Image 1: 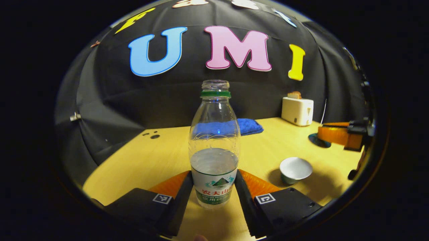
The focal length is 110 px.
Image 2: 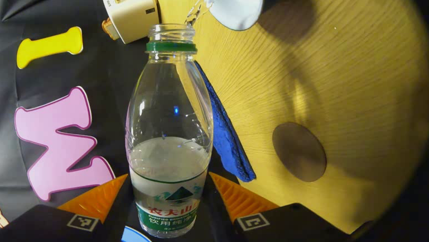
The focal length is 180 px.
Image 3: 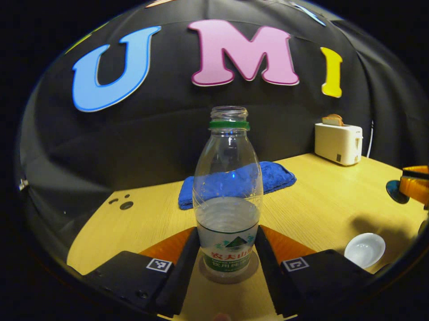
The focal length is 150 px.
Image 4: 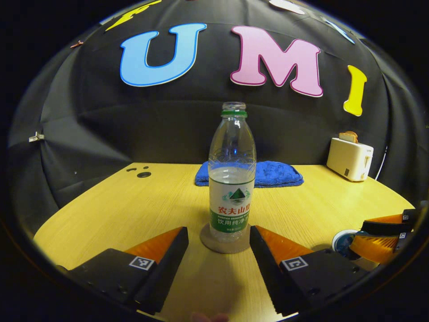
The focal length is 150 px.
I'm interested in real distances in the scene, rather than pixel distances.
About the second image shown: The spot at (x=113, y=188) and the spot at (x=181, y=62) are 11 cm apart.
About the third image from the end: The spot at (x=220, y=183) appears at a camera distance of 13 cm.
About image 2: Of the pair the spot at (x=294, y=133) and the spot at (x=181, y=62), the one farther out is the spot at (x=294, y=133).
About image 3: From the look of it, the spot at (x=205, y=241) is 11 cm from the camera.
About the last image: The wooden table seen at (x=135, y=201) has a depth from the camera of 30 cm.
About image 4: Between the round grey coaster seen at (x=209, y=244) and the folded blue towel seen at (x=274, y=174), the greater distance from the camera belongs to the folded blue towel.
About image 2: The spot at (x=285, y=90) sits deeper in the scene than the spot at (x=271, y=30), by 3 cm.
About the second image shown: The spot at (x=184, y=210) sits 12 cm from the camera.
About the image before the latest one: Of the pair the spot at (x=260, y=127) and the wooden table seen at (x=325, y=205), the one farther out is the spot at (x=260, y=127).
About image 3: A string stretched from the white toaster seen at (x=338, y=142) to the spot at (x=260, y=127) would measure 32 cm.
